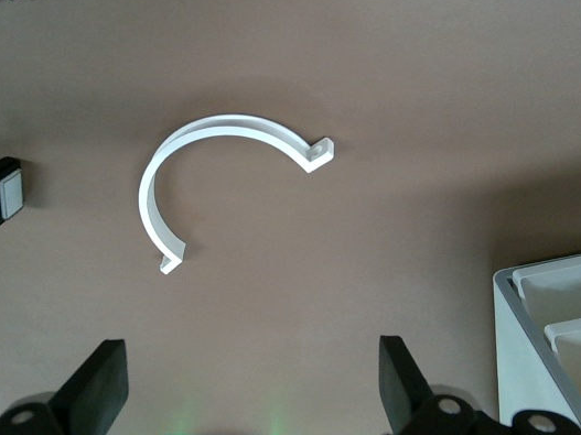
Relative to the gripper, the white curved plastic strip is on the right.
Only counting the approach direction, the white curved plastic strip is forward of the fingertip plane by 7.3 inches.
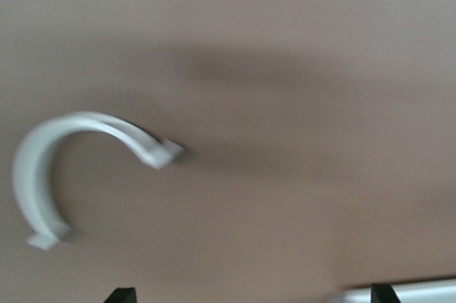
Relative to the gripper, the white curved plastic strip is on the left.
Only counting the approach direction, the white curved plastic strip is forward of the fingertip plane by 9.9 inches.
